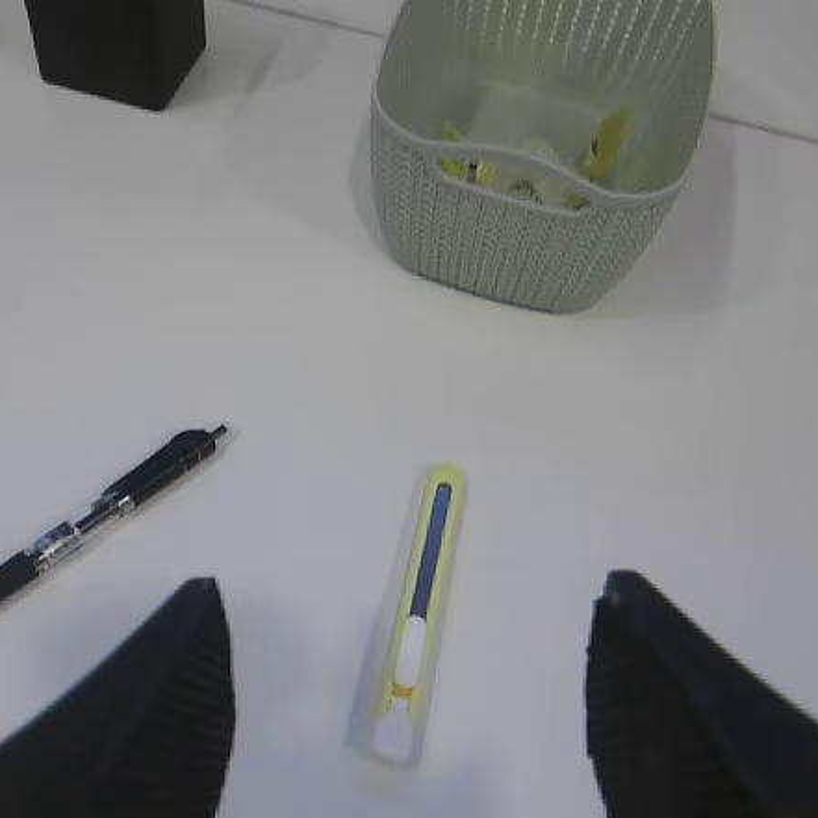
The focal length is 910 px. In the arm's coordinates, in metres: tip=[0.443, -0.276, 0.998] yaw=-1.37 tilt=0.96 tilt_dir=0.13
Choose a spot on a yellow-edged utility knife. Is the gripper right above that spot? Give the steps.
Yellow-edged utility knife: at (416, 601)
Going straight down, the gripper lands at: (323, 814)
Gap right in the picture ~ 0.034 m
Gap up in the picture ~ 0.076 m
Picture right, in the arm's axes = (cos(yaw), sin(yaw)) = (cos(-1.37), sin(-1.37)) = (0.199, -0.980)
Picture up, in the arm's axes = (-sin(yaw), cos(yaw)) = (0.980, 0.199)
Move = gap right * picture right + gap up * picture up = 0.034 * (0.199, -0.980) + 0.076 * (0.980, 0.199) = (0.081, -0.018) m
Goal = tip + move = (0.443, -0.276) + (0.081, -0.018) = (0.524, -0.294) m
Distance to move = sqrt(0.081**2 + (-0.018)**2) = 0.083 m
Lined up (within 0.02 m)? 0.083 >= 0.02, so no
